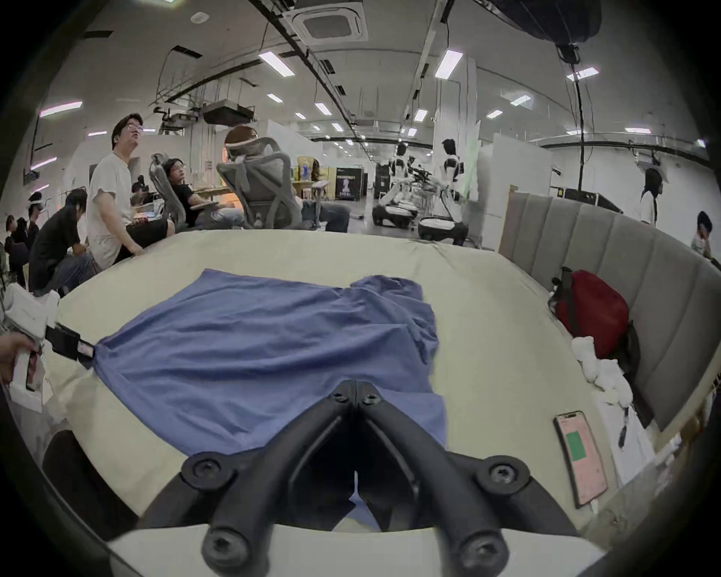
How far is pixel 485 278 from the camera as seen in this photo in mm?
651

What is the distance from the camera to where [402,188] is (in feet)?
11.583

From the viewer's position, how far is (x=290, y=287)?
49.9 cm

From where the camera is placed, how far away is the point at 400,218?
3515 mm

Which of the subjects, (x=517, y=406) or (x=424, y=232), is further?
(x=424, y=232)

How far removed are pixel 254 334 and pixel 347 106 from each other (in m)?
8.593

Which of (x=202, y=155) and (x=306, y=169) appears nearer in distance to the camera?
(x=306, y=169)

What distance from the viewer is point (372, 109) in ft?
19.144

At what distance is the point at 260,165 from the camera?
95.4 cm

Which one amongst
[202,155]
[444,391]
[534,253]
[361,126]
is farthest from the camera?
[361,126]

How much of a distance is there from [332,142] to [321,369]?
328.45 inches

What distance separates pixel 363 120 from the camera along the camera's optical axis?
20.441ft

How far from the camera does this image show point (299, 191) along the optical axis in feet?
5.533

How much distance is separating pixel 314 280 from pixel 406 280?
24.0cm

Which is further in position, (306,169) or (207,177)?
(207,177)

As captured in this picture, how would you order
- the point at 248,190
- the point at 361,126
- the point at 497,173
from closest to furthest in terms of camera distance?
1. the point at 248,190
2. the point at 497,173
3. the point at 361,126

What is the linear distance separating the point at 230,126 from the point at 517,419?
27.875 ft

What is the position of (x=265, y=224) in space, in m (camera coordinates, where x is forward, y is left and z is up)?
(1.271, 0.619, 0.421)

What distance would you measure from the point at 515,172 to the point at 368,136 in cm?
627.0

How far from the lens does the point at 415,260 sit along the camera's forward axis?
2.465ft

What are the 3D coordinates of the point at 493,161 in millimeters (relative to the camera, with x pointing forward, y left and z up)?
(2184, -1801, 1715)

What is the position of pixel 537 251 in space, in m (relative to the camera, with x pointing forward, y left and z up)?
(0.661, -0.717, 0.152)

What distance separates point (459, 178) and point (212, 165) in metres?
7.619
